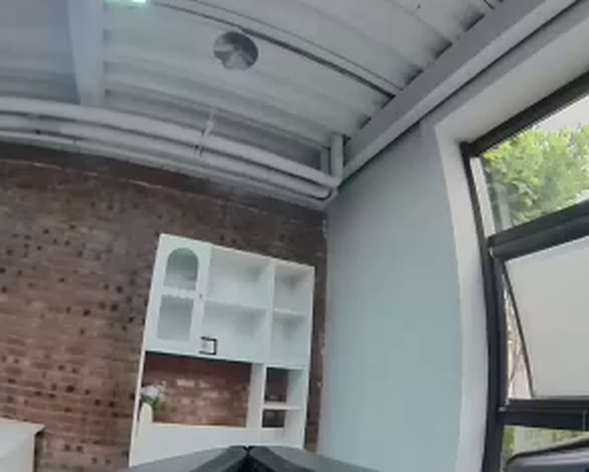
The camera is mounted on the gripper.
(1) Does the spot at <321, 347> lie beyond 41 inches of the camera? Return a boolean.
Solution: True
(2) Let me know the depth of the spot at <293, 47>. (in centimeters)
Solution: 166.9
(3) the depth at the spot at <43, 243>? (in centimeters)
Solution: 146.9
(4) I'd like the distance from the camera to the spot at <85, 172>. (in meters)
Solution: 1.754
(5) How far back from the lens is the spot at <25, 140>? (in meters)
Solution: 1.613
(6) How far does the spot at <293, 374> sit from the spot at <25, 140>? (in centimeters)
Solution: 242.6
